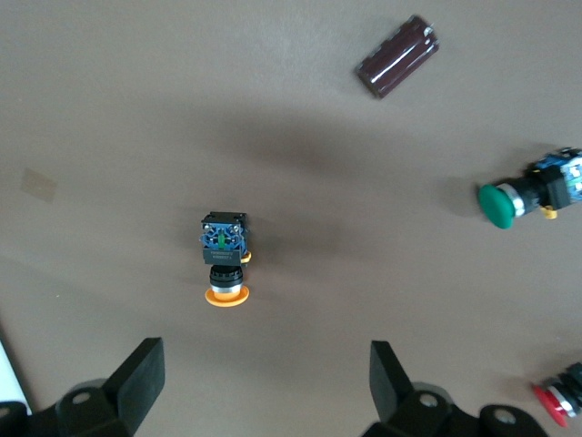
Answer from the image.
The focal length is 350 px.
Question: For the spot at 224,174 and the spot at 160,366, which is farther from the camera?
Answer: The spot at 224,174

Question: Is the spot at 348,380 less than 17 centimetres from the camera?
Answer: Nope

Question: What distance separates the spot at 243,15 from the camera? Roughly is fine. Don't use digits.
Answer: Twenty-six centimetres

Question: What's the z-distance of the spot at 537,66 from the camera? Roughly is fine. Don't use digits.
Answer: Twenty-six centimetres

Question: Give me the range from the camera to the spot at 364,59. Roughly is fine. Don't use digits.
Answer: Twenty-six centimetres

